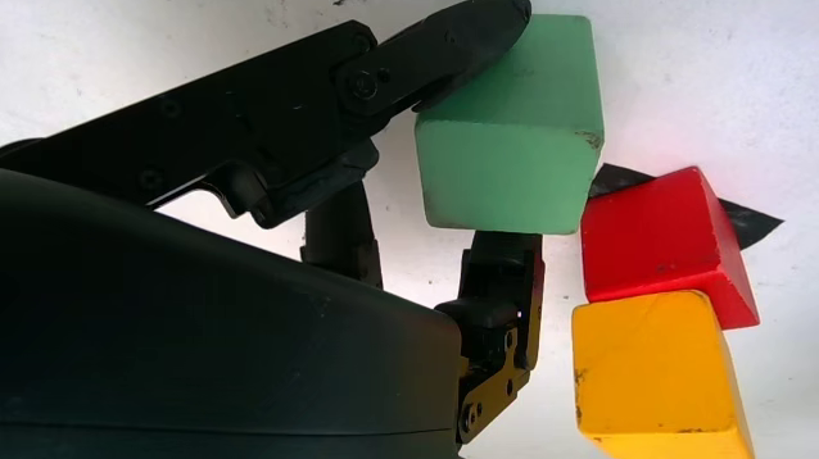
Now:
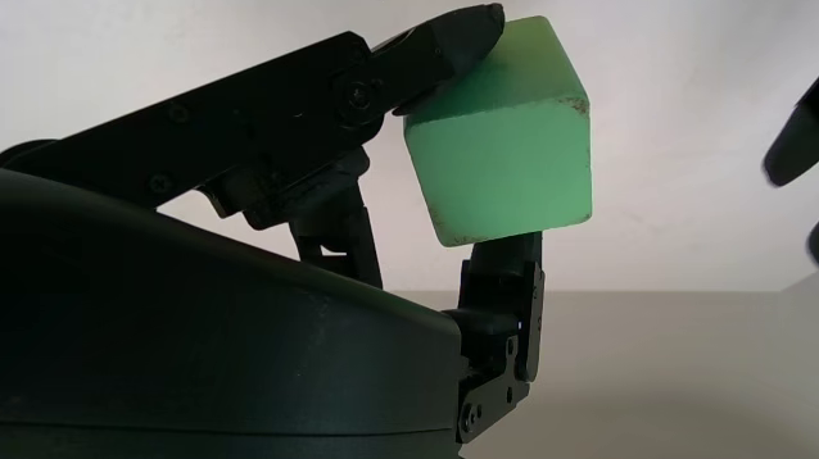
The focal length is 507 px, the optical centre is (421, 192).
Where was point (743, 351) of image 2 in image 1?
out of view
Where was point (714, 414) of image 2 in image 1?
out of view
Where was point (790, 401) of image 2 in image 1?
out of view
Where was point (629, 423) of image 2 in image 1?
out of view
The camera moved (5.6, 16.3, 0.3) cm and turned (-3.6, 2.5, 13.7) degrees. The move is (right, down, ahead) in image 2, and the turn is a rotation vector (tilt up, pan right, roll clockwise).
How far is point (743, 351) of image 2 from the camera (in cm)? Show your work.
Same point in image 1: out of view, so can't triangulate
Estimated depth ≈ 85.2 cm
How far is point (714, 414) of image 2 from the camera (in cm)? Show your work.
Same point in image 1: out of view, so can't triangulate
Estimated depth ≈ 80.1 cm
